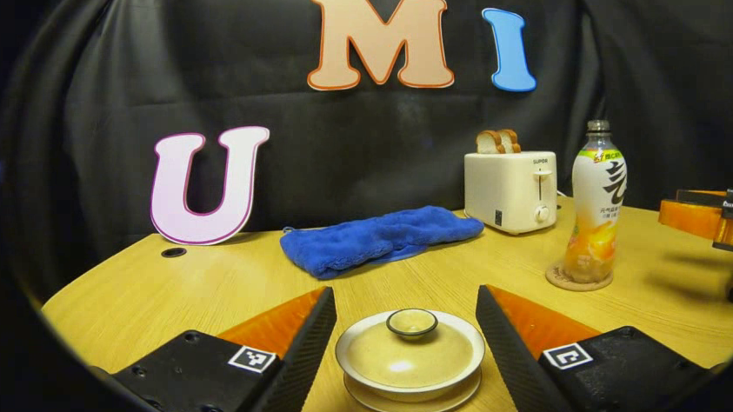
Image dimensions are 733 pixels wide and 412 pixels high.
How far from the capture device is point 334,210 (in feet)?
2.055

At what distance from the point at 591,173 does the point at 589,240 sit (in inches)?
3.10

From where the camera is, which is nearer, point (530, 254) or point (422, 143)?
point (530, 254)

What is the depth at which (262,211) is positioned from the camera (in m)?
0.595

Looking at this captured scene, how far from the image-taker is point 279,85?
1.734 feet

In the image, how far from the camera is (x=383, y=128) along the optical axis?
0.594 metres

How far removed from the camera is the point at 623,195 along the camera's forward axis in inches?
7.46

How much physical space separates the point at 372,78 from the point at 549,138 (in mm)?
549

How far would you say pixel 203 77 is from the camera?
48.7cm

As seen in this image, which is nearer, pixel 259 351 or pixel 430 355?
pixel 259 351

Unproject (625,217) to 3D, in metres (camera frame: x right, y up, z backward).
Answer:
(0.547, -0.056, -0.406)

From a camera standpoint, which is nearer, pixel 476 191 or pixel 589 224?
pixel 589 224

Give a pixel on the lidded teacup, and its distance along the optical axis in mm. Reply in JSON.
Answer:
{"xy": [409, 361], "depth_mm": 122}

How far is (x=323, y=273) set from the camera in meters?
0.348

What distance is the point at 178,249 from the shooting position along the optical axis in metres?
0.437

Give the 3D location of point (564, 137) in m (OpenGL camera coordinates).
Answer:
(0.608, 0.222, -0.675)

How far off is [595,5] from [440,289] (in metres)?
1.062

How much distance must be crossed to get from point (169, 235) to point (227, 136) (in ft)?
0.881
